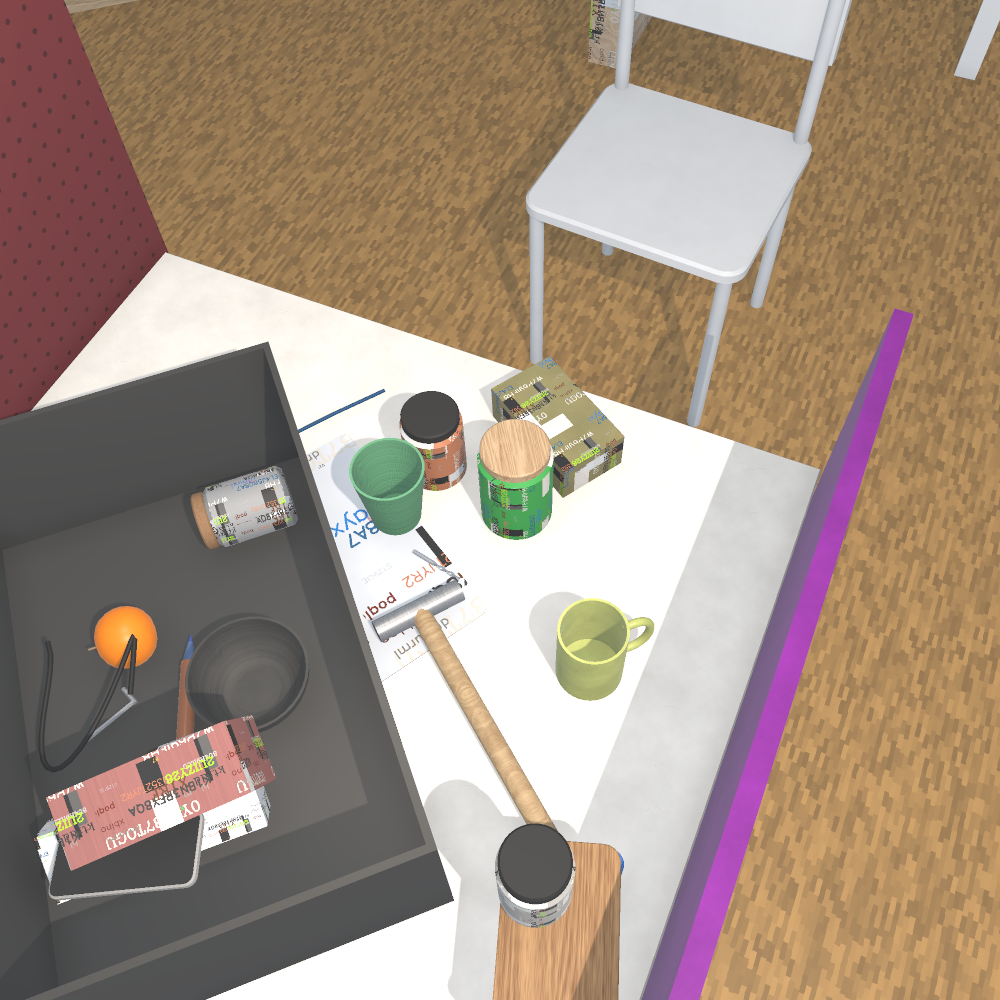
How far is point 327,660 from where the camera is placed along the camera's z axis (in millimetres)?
1182

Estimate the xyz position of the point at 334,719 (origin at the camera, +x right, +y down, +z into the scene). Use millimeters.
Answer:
(-186, 247, 1144)

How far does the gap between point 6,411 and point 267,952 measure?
0.815 m

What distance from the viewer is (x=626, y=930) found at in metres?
1.021

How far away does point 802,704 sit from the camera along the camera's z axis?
1.853 m

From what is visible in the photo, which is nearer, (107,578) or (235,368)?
(235,368)

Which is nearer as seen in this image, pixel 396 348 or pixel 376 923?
pixel 376 923

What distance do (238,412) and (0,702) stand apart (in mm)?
414

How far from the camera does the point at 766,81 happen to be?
2.794 meters

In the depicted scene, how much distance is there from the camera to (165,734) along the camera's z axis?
3.740 feet

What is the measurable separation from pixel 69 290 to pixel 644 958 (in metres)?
1.110

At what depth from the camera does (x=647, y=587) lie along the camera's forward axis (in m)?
1.223

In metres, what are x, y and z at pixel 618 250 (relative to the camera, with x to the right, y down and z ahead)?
(0.288, -0.606, 2.470)

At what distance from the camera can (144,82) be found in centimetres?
286.8

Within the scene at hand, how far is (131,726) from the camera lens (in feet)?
3.760

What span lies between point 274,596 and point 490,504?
0.932 ft
